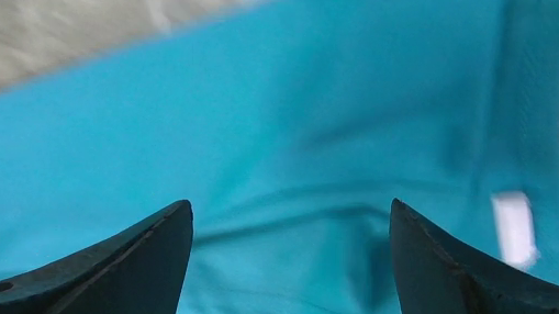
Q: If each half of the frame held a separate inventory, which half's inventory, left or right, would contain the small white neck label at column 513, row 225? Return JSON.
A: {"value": "right"}
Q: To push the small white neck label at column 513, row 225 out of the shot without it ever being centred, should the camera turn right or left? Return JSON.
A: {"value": "left"}
